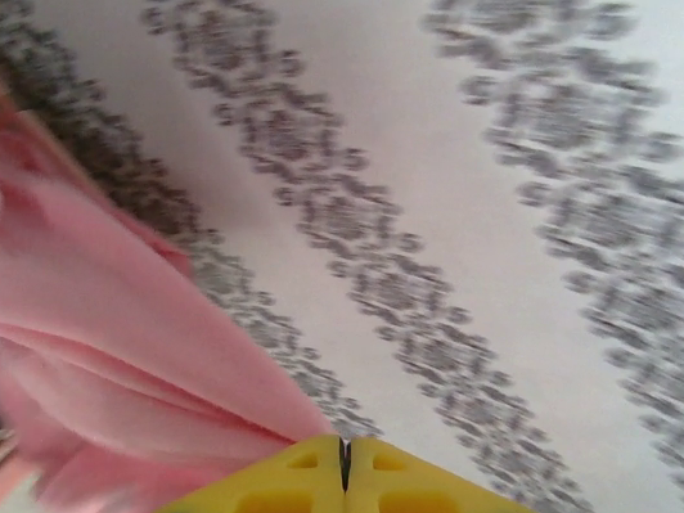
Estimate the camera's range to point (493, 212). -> It's about 27.1cm away.
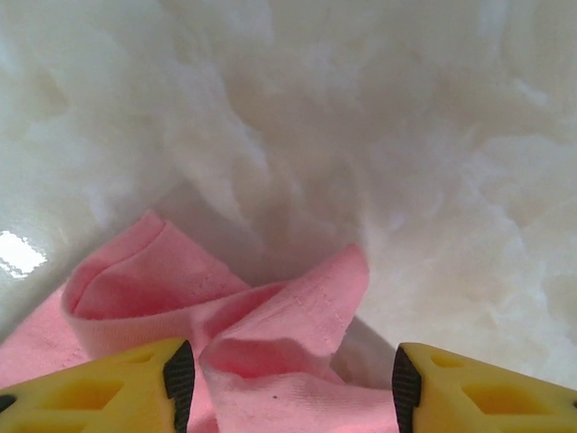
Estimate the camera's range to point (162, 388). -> It's about 7.4cm away.
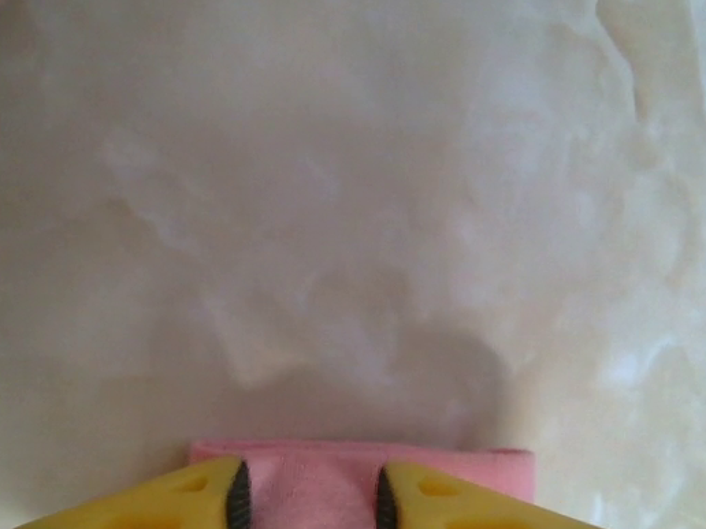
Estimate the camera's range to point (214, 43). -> It's about 9.3cm away.
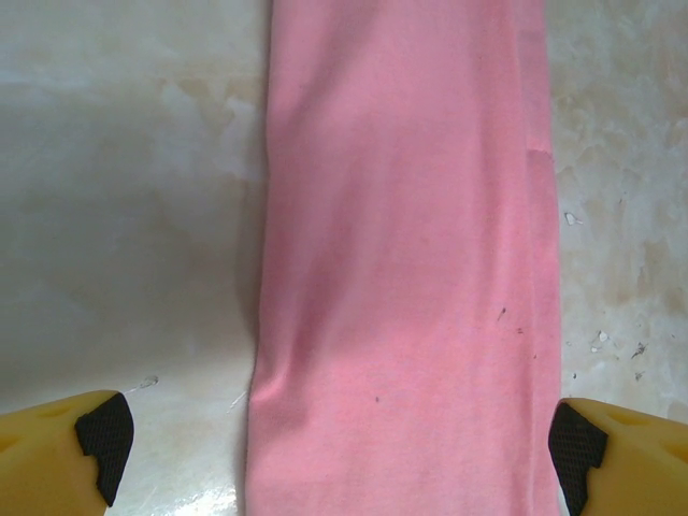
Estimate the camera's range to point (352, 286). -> It's about 17.2cm away.
